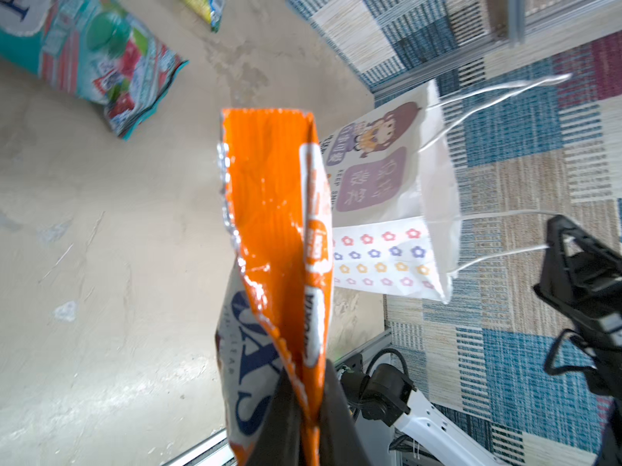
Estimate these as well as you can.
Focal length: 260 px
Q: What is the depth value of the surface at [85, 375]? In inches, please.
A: 10.0
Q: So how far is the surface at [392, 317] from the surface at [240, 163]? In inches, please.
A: 34.1
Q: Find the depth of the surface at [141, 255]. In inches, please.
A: 11.7
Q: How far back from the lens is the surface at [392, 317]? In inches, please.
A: 33.2
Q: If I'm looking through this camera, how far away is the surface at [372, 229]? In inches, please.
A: 10.7
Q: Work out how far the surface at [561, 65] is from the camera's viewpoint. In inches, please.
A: 23.8
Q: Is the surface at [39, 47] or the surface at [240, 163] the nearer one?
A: surface at [240, 163]
